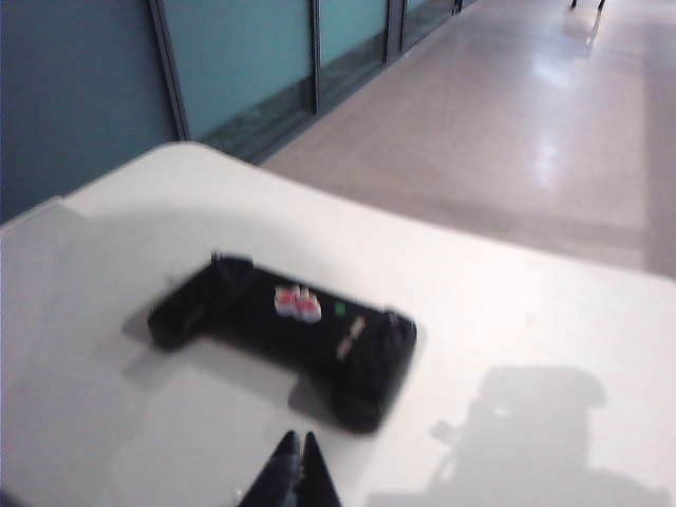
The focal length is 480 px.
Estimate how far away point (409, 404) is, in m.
0.385
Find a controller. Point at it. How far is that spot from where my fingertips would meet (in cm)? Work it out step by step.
Where the fingertips would meet: pixel (299, 439), depth ≈ 9.6 cm
Controller: pixel (357, 345), depth ≈ 38.5 cm
Ahead = object depth − fingertip depth = 38.5 − 9.6 = 28.9 cm
Right of the fingertips ≈ 2.0 cm
Down from the fingertips ≈ 3.8 cm
Straight-line distance = √(ahead² + right² + down²) = √(28.9² + 2.0² + 3.8²) = 29.2 cm
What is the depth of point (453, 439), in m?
0.361
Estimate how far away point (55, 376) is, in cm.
40.0
